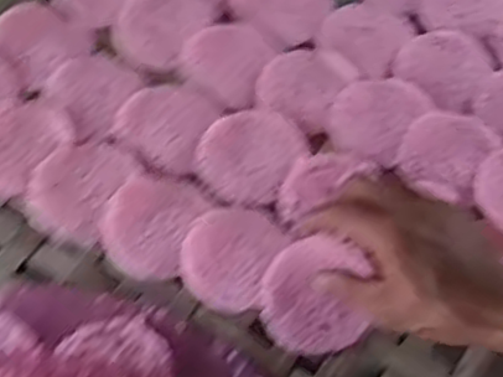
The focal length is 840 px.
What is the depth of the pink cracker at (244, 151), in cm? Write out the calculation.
Edge pixels: (280, 114), (219, 198)
Physical size ~ 7.9 cm
Apparent size = sqrt((280 - 219)**2 + (198 - 114)**2) = 104 px
Distance from the camera = focal length * physical size / apparent size = 840 * 7.9 / 104 = 63.8 cm
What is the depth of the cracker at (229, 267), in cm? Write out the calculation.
Edge pixels: (256, 210), (206, 306)
Physical size ~ 7.7 cm
Apparent size = sqrt((256 - 206)**2 + (306 - 210)**2) = 108 px
Distance from the camera = focal length * physical size / apparent size = 840 * 7.7 / 108 = 59.9 cm
